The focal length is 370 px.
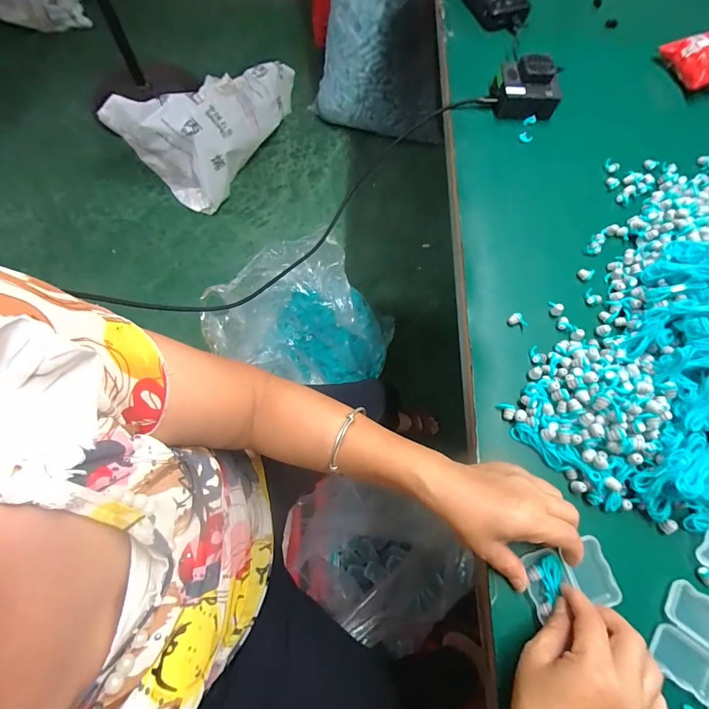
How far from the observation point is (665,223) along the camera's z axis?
441 millimetres

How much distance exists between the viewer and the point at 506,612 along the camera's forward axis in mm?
318

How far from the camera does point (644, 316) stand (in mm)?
396

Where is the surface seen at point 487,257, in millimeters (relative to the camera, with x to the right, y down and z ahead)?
(161, -117, 449)

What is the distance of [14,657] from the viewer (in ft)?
0.52

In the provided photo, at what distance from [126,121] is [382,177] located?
2.737ft

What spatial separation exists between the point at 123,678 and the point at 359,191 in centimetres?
143.0

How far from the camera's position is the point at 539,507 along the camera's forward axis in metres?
0.30

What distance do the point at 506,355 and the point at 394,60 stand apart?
1.20 meters

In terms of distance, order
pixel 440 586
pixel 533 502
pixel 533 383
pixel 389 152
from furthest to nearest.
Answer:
pixel 389 152 → pixel 440 586 → pixel 533 383 → pixel 533 502

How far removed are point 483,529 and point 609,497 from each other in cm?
14.2

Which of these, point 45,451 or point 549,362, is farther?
point 549,362

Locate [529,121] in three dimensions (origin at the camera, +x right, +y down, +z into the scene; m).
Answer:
(0.245, -0.326, 0.519)

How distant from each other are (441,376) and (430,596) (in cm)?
46.6

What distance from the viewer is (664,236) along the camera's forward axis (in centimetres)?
43.4

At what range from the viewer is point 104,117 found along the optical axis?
113.5cm

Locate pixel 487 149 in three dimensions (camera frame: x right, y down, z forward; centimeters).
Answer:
(18.3, -28.2, 51.1)

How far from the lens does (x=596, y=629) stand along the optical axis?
0.27m

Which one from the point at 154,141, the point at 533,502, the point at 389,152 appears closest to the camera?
the point at 533,502

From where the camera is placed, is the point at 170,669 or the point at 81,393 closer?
the point at 81,393

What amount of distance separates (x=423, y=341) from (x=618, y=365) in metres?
0.50

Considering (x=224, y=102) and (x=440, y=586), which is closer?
(x=440, y=586)

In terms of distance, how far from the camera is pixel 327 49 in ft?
4.12
